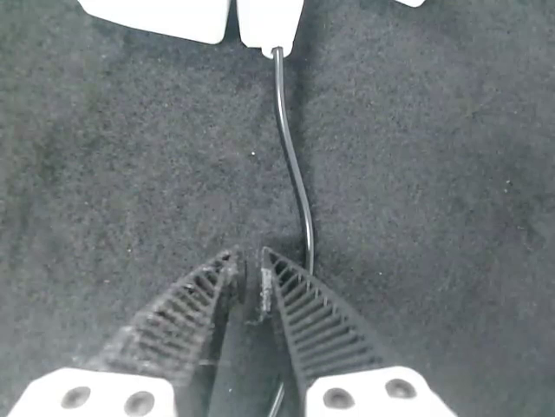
When the spot at pixel (320, 44) and the spot at pixel (343, 352) are compared by distance to the camera, the closer is the spot at pixel (343, 352).
The spot at pixel (454, 362) sits 150 mm from the camera.
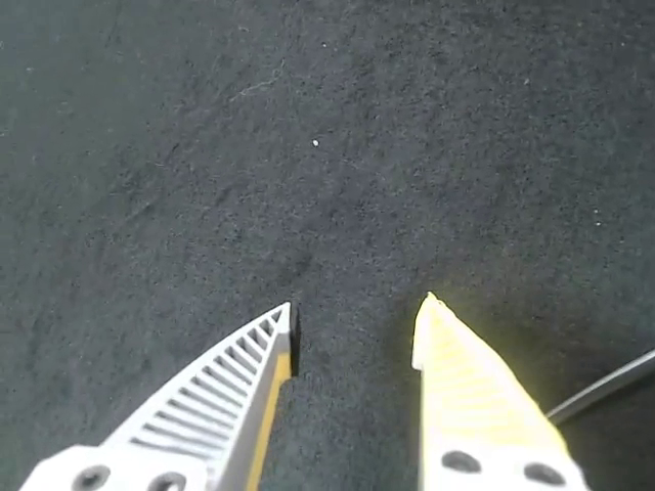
When the spot at pixel (168, 271) and the spot at pixel (111, 57) are compared by distance to the camera, the closer is the spot at pixel (168, 271).
The spot at pixel (49, 239) sits 203 mm from the camera.
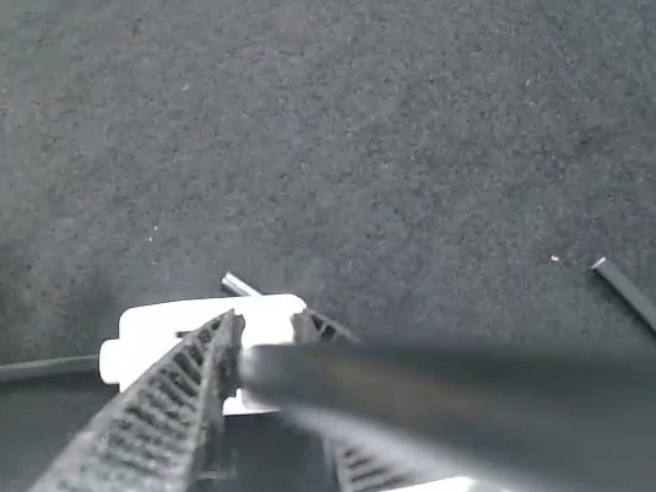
When the spot at pixel (437, 36) and the white plug at pixel (157, 338) are compared by distance to the camera, the closer is the white plug at pixel (157, 338).
The spot at pixel (135, 63) sits 194 mm from the camera.
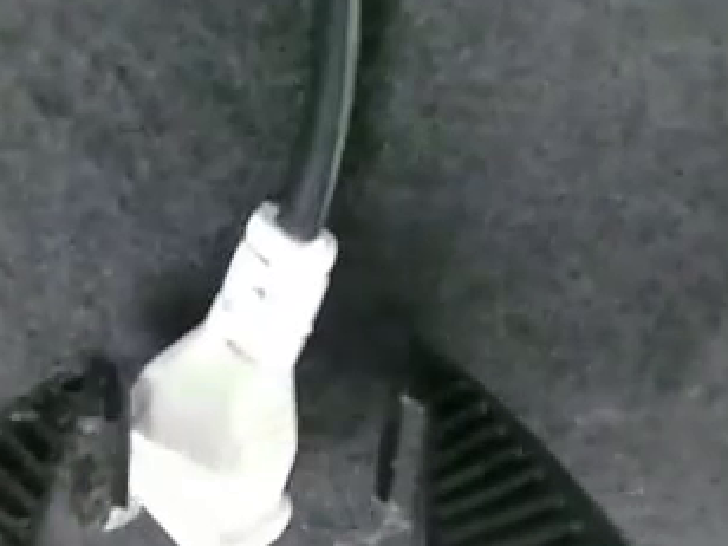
When the spot at pixel (660, 452) and the spot at pixel (60, 69) are compared by distance to the camera, the closer is the spot at pixel (60, 69).
The white two-prong plug at pixel (221, 419) sits 119 mm from the camera.
